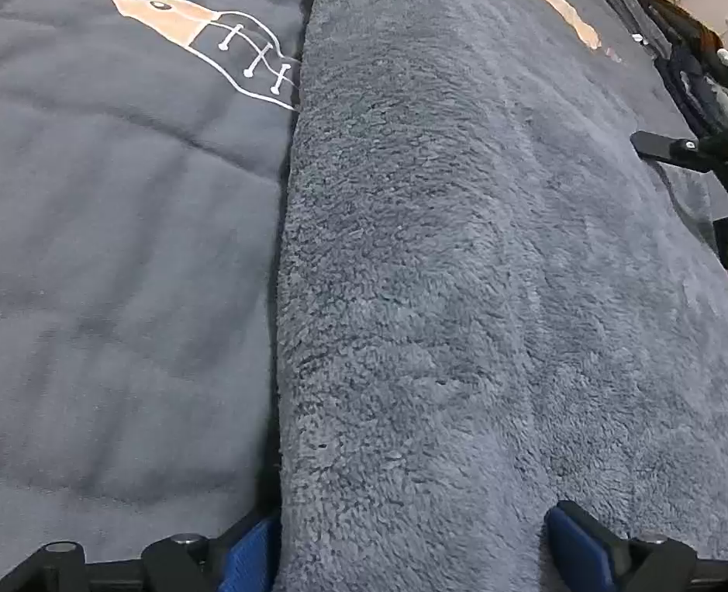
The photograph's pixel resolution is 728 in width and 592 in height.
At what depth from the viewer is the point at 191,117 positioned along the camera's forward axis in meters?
0.17

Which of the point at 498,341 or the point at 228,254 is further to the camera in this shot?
the point at 228,254

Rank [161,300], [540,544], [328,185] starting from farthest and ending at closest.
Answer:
[328,185] → [161,300] → [540,544]

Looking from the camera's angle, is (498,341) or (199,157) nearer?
(498,341)

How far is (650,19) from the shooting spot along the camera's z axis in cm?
106.0

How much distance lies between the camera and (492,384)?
0.12 m

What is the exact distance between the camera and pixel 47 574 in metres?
0.08

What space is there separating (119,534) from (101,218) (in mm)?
76

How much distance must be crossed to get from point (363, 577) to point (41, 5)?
0.20 metres

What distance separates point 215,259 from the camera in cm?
14.9

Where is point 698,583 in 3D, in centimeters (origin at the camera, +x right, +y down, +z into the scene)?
(5.4, 4.6, 7.5)

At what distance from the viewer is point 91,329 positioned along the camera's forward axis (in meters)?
0.12

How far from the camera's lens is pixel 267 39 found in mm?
222

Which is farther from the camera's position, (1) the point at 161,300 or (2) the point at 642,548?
(1) the point at 161,300

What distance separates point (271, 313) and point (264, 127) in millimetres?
74

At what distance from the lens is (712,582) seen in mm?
74

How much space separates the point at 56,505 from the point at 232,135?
4.88 inches

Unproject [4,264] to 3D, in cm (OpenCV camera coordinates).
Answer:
(-8.1, -0.9, 11.2)

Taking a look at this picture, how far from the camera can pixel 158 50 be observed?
179 millimetres

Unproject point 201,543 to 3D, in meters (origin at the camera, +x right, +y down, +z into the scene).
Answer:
(-0.030, 0.044, 0.095)

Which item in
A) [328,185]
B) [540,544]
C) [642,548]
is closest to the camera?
[642,548]

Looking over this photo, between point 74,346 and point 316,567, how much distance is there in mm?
69
